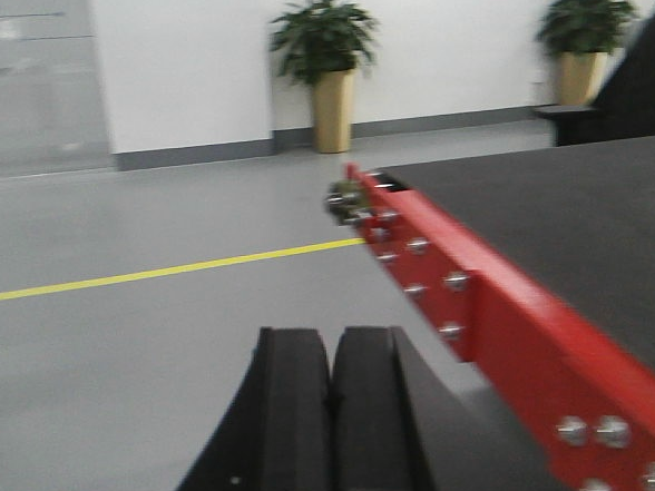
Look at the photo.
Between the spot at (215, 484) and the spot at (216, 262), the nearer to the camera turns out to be the spot at (215, 484).
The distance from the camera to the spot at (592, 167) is 0.81 meters.
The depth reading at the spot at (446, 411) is 0.10 meters.
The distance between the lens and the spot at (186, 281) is 2.05 meters.
